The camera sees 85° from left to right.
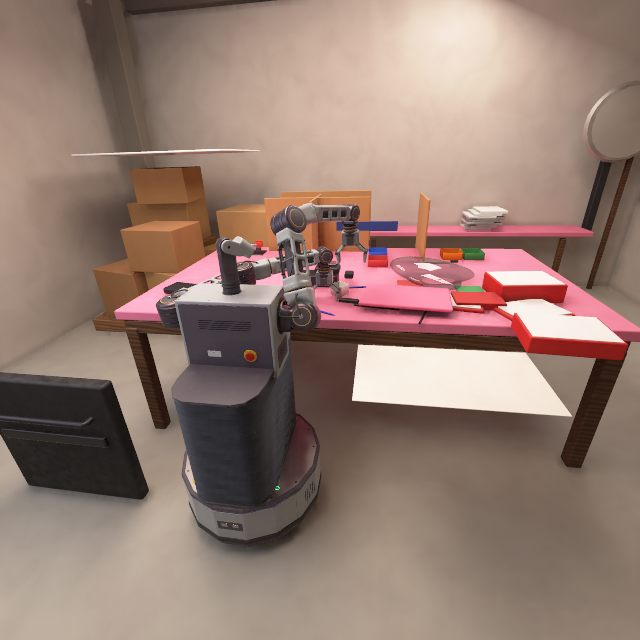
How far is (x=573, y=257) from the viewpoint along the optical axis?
3.820 m

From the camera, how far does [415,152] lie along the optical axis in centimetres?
361.9

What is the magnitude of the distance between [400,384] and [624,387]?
6.844 feet

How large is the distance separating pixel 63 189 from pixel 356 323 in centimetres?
317.1

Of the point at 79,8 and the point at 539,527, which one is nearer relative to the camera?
the point at 539,527

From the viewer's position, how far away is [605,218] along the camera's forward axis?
3.613 m

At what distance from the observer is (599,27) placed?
3002 mm

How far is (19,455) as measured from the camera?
159.2cm

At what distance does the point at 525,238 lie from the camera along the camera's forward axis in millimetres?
3812

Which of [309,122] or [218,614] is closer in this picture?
[218,614]

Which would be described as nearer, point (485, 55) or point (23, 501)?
point (23, 501)

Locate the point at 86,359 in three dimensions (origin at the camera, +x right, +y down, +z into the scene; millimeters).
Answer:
(-1868, 316, 2774)

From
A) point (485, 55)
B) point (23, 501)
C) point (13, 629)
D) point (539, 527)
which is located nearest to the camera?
point (13, 629)

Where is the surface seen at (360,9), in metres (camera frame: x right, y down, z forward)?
(0.373, -2.860, 3.194)

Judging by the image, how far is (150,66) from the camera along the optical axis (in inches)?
143.82

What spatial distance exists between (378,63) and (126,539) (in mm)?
4119

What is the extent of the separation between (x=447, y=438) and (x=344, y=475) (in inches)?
24.45

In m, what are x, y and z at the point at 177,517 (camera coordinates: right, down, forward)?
(-0.626, 0.867, 1.523)

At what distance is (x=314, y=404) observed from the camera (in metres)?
2.189

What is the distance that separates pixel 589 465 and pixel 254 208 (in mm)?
3102

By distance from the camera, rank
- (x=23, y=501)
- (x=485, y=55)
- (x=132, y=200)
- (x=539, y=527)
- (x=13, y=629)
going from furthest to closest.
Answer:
(x=132, y=200), (x=485, y=55), (x=23, y=501), (x=539, y=527), (x=13, y=629)

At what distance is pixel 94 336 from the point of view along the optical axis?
10.297ft

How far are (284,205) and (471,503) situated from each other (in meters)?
2.172
